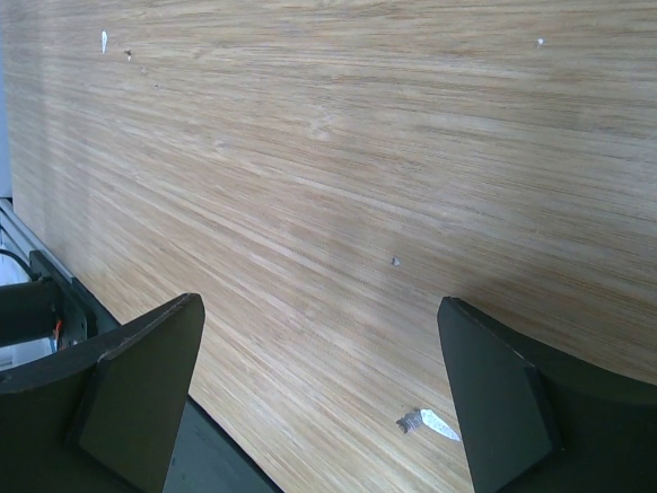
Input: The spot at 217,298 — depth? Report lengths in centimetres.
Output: Approximately 25.6 cm
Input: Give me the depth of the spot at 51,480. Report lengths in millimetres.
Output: Approximately 70 mm
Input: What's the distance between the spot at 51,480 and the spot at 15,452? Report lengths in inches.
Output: Approximately 0.5 in
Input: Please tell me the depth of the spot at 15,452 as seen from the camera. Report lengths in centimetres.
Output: Approximately 6.1 cm
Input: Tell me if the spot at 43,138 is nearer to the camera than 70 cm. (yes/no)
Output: Yes
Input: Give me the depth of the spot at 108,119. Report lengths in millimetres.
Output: Approximately 339 mm
